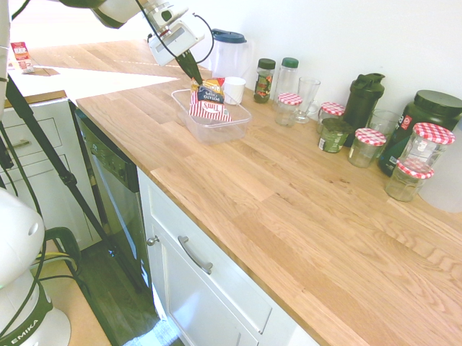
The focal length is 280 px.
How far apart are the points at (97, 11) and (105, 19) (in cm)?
3.0
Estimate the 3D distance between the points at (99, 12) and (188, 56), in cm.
24.3
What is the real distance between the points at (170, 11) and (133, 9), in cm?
9.0
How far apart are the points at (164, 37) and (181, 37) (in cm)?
6.5
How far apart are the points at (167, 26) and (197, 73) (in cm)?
14.3
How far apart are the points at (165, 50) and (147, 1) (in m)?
0.159
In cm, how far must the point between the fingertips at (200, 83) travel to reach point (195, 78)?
2.3
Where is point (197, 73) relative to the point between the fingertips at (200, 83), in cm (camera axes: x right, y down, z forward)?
-0.6, -2.3, -2.1
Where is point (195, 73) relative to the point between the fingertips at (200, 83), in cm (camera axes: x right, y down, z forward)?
-1.0, -1.9, -2.5
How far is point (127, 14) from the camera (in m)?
0.669
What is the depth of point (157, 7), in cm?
72.1
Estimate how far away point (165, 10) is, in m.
0.709
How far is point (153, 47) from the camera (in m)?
0.830
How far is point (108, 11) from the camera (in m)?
0.640
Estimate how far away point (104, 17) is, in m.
0.647
